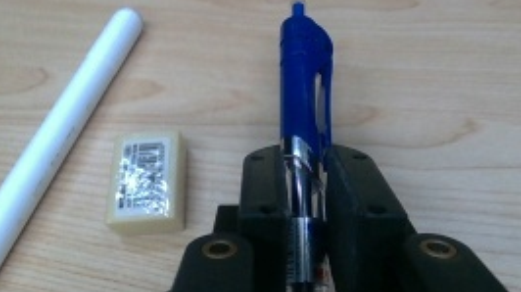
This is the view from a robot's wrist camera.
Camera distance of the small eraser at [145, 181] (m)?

The camera is 0.135 m from the small eraser at [145, 181].

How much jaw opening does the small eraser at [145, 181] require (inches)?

Something like 0.9 in.

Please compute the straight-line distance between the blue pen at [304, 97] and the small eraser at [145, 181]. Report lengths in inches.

2.3 in or so.

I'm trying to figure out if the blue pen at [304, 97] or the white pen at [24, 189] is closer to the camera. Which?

The blue pen, I think.

